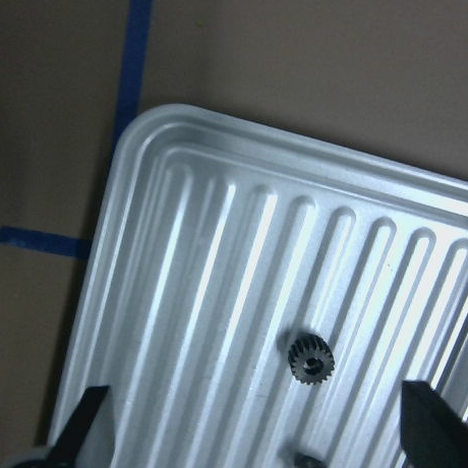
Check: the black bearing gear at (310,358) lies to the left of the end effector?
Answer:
no
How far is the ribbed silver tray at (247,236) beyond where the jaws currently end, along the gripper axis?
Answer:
about 67 mm
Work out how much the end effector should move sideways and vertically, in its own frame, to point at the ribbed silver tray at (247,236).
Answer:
1 mm to the right; 47 mm up
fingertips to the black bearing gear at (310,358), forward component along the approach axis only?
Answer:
about 68 mm
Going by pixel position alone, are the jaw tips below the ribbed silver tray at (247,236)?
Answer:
yes
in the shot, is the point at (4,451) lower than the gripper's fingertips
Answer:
yes
